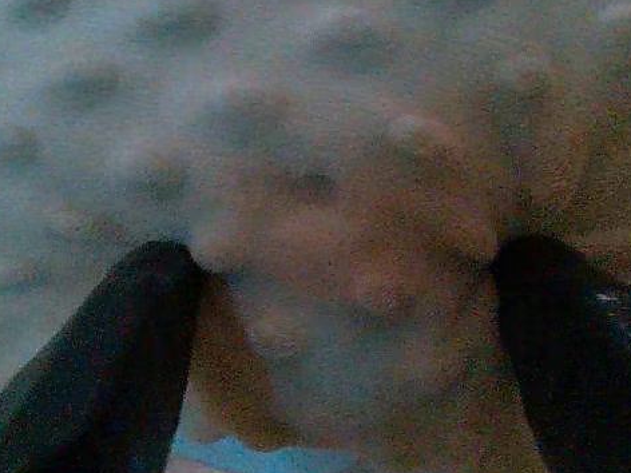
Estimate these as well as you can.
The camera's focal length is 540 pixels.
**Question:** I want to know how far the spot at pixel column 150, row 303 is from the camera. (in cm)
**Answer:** Around 7.6 centimetres.

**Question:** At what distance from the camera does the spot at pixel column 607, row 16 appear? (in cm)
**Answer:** Approximately 8.1 centimetres.

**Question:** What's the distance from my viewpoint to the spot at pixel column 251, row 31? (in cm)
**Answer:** Roughly 8.0 centimetres from the viewpoint.

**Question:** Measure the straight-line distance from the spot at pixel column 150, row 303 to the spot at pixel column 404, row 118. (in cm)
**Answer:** Somewhere around 4.5 centimetres.

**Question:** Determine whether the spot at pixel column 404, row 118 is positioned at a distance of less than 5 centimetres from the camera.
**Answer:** no

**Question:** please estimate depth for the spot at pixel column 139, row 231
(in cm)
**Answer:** I'd estimate 9.1 centimetres.

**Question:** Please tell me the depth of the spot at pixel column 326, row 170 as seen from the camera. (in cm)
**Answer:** It's 8.0 centimetres away.

